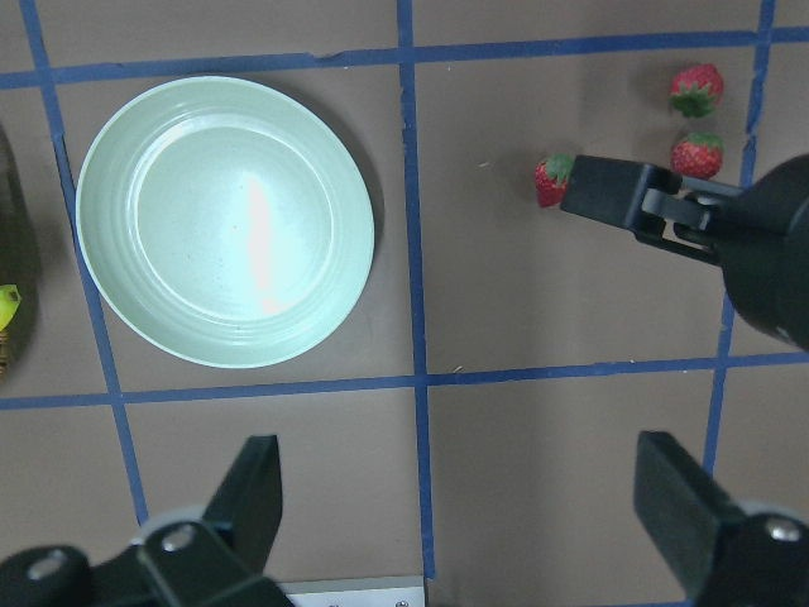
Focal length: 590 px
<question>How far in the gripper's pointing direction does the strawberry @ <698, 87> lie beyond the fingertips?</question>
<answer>24.9 centimeters.</answer>
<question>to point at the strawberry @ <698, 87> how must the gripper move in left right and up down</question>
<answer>16.2 centimeters right / 12.7 centimeters up.</answer>
